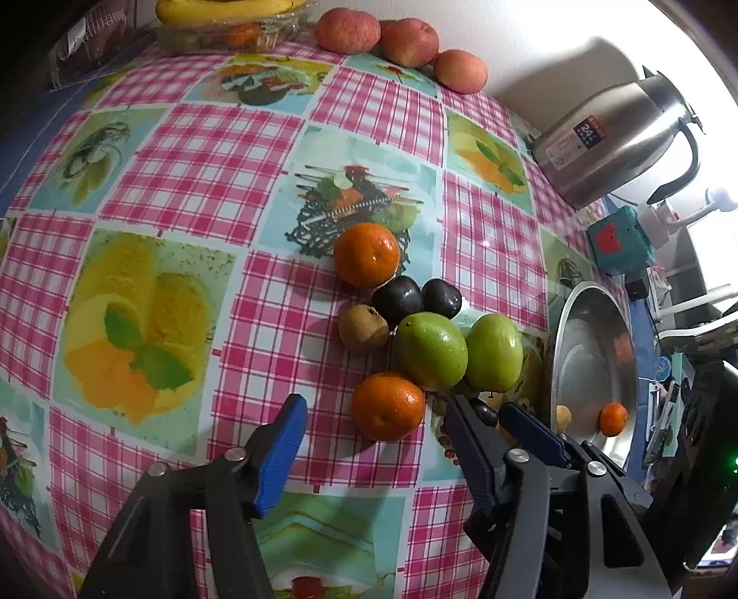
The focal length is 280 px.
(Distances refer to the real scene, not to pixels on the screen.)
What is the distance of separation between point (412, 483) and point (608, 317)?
0.284 metres

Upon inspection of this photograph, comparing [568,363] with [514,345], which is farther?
[568,363]

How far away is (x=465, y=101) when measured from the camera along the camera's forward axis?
0.267 meters

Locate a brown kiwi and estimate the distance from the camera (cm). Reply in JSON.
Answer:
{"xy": [363, 327], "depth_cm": 13.7}

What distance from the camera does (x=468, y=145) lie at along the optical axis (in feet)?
0.766

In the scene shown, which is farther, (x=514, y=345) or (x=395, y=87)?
(x=395, y=87)

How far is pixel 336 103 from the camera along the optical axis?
0.616 feet

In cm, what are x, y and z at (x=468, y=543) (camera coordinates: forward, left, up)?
(15.0, -6.8, -15.7)

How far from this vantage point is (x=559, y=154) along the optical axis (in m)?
0.258

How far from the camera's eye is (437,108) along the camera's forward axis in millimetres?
234

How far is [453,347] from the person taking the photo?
13.3 cm

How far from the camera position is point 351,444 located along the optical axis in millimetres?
144

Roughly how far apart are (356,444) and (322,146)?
0.201m

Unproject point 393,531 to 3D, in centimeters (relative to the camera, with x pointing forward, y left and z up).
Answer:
(13.8, -1.2, -12.6)

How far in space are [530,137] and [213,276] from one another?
452mm

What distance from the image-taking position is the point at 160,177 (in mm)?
130

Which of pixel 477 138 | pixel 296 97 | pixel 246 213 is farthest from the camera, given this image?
pixel 477 138

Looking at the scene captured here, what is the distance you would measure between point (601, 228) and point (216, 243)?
0.430 m
